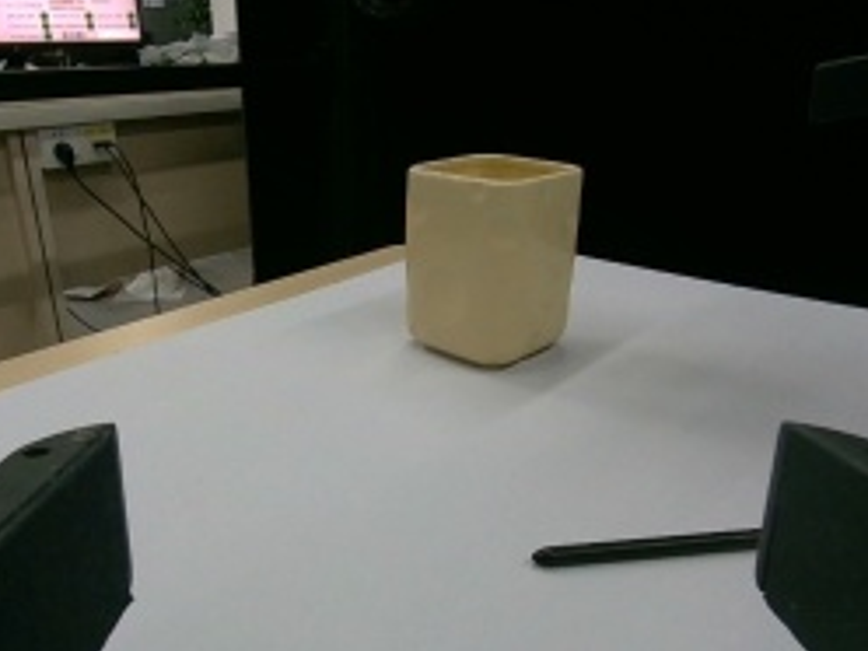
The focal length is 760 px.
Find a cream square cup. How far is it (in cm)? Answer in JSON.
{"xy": [491, 204], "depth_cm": 40.5}
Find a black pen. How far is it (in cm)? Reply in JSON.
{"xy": [712, 540], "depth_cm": 29.5}
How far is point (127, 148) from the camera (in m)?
1.58
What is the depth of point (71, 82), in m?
1.22
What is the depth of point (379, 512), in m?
0.32
